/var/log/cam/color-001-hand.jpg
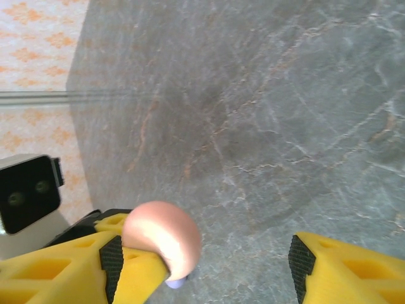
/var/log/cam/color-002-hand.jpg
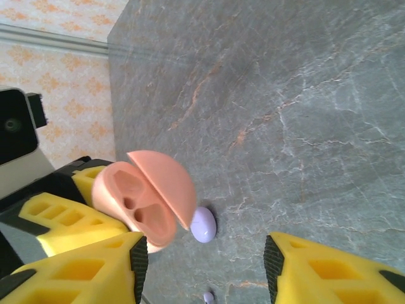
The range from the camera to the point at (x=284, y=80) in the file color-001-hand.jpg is 0.164 meters.
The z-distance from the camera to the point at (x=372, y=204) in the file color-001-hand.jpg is 0.134 meters.
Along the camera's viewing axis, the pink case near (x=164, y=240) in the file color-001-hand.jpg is 0.132 meters out.
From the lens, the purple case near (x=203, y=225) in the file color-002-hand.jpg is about 0.334 meters away.
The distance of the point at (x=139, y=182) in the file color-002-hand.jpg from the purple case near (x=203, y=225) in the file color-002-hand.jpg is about 0.228 meters.
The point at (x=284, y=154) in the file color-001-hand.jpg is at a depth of 0.174 meters.
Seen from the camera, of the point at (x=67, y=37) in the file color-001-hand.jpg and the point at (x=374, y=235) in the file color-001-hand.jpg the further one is the point at (x=67, y=37) in the file color-001-hand.jpg.
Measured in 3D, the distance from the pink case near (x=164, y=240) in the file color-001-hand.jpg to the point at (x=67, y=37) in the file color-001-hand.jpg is 0.557 meters.
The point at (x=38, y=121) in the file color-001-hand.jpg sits 0.741 meters from the camera.
